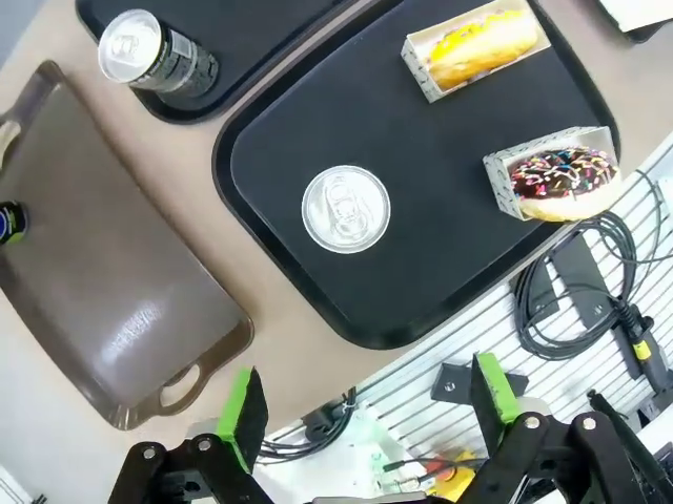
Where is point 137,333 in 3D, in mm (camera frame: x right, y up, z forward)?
(-227, -87, 388)

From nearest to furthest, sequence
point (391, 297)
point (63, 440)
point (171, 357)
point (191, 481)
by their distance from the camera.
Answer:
point (191, 481), point (391, 297), point (171, 357), point (63, 440)

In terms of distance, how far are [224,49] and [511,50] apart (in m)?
0.241

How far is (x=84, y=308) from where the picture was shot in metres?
0.387

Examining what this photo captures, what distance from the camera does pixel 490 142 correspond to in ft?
1.013

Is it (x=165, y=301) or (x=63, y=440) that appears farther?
(x=63, y=440)

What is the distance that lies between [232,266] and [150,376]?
0.188 meters

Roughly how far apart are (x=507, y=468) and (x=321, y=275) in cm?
28.2

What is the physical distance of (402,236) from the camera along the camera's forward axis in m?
0.339

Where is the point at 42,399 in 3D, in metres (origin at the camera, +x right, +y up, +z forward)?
(-0.474, -0.230, 0.454)

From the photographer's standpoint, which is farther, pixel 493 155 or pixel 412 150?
pixel 412 150

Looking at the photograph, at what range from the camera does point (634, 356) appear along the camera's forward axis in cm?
50.9

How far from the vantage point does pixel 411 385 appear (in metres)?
0.552

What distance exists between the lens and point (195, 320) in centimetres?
37.8

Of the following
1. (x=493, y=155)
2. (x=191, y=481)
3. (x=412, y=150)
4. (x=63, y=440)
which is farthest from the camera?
(x=63, y=440)

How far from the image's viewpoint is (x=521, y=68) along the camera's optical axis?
0.937ft

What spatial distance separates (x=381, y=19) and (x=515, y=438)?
32.2cm

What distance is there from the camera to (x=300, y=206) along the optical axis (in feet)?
1.106

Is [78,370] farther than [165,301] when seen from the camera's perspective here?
Yes

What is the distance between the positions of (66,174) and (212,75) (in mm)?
208

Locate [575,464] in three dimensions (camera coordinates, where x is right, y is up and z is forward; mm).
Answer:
(72, -62, 86)

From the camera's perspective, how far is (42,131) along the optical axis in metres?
0.329

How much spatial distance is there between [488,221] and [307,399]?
0.866ft
